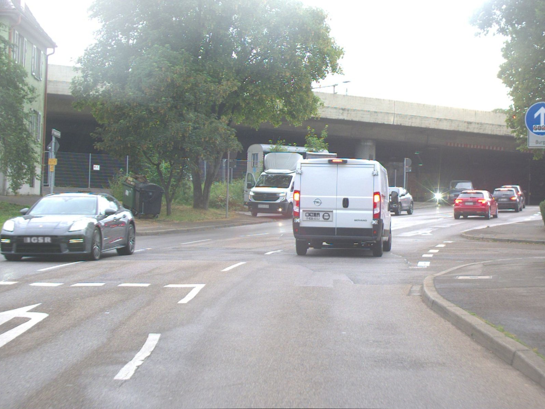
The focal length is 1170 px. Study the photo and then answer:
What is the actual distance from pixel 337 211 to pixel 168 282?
25.4ft

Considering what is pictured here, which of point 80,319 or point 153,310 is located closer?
point 80,319

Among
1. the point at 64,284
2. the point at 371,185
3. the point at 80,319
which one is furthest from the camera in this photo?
the point at 371,185

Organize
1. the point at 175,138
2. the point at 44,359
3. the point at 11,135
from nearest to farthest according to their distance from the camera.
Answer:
the point at 44,359 → the point at 11,135 → the point at 175,138

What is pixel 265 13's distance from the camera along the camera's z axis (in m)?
50.8

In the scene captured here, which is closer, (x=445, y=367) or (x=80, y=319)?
(x=445, y=367)

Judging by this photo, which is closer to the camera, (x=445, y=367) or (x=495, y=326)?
(x=445, y=367)

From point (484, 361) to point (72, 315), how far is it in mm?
5762

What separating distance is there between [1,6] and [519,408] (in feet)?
140

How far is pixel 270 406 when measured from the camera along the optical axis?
8.58 meters

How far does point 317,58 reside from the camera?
54.0 metres

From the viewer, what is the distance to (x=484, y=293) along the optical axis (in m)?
16.4

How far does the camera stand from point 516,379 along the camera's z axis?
31.6ft

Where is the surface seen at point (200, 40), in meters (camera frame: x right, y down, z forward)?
(-3.17, -7.16, 51.23)

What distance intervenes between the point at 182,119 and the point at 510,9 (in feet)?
47.8

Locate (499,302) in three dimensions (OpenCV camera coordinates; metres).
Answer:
(2.96, 1.26, 15.23)

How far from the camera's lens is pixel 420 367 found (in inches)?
411

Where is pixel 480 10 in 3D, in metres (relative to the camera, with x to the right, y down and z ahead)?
(7.29, -6.77, 40.87)

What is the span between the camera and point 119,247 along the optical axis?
82.9ft

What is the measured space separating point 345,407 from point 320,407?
18 cm

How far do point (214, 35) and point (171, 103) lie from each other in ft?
16.4

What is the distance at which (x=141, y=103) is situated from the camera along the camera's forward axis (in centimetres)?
4771

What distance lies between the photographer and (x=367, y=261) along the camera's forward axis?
25.8 meters
